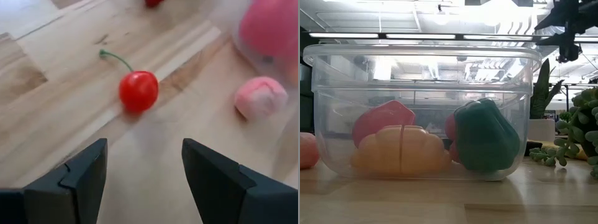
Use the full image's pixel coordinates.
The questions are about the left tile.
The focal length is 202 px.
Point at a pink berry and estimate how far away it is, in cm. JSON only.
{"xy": [259, 98], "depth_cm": 13.5}
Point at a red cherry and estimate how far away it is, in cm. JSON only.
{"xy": [138, 91], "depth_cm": 11.8}
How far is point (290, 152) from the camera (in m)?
0.154
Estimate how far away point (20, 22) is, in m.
0.129
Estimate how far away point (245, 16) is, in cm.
16.6
